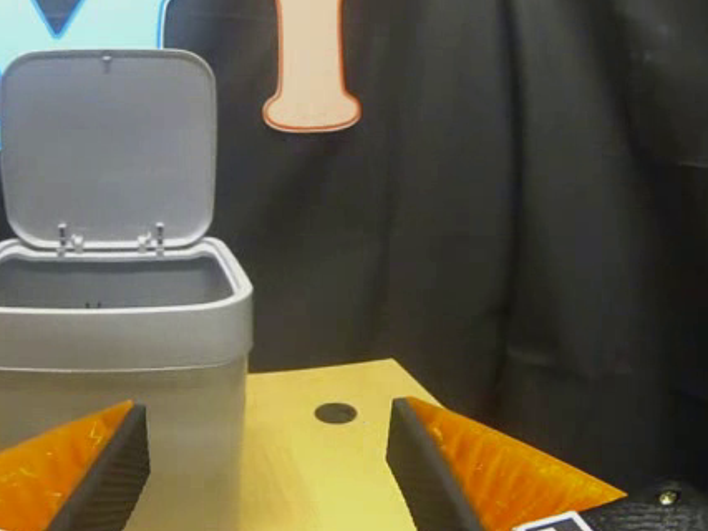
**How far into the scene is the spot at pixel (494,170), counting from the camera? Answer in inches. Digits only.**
35.2

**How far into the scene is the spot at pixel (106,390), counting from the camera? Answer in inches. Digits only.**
11.4

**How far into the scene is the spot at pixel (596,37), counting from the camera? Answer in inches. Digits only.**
28.3

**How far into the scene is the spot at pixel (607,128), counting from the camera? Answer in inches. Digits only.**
29.6

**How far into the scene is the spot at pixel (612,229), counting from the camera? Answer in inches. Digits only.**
31.0

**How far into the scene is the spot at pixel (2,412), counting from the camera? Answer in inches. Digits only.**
10.7

